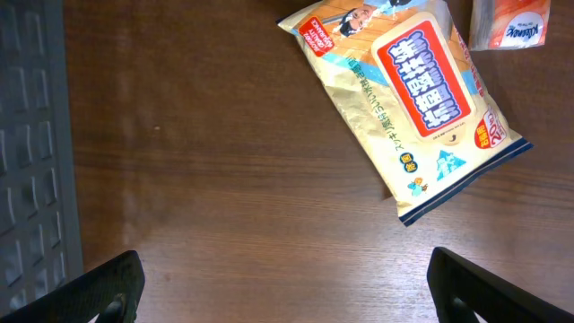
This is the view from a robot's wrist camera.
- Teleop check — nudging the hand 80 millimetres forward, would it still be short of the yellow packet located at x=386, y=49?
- Yes.
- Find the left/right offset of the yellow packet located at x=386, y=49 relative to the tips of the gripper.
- Right by 7.9 centimetres.
